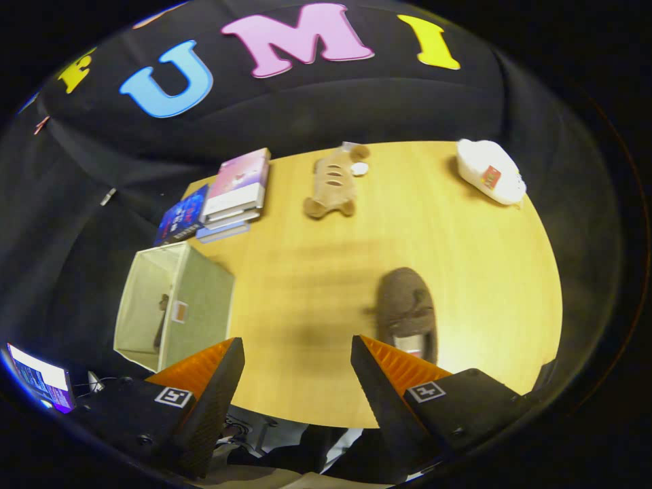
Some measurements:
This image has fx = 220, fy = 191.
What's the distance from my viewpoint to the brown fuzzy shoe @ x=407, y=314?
roughly 296 millimeters
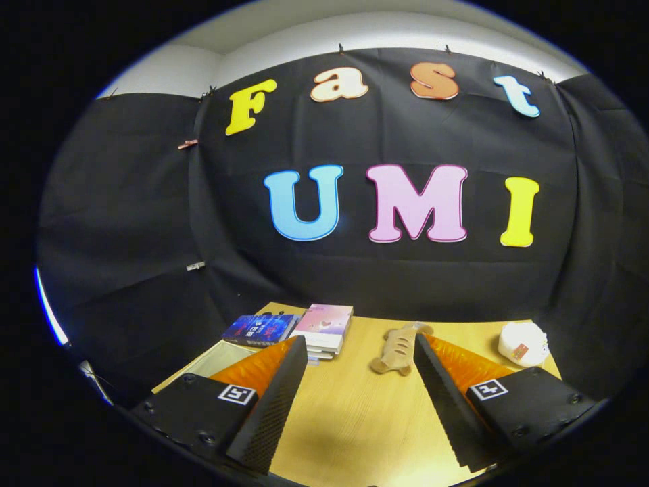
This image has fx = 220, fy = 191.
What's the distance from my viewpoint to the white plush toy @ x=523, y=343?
roughly 339 millimeters
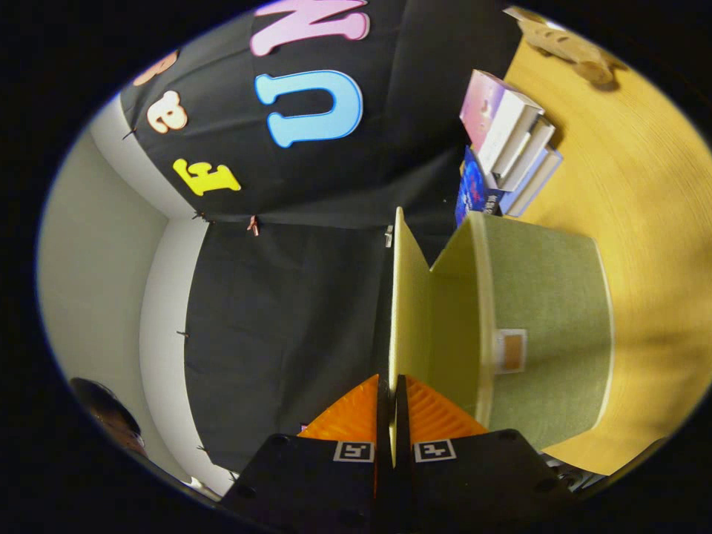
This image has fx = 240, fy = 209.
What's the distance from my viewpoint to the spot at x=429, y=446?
roughly 57 millimeters
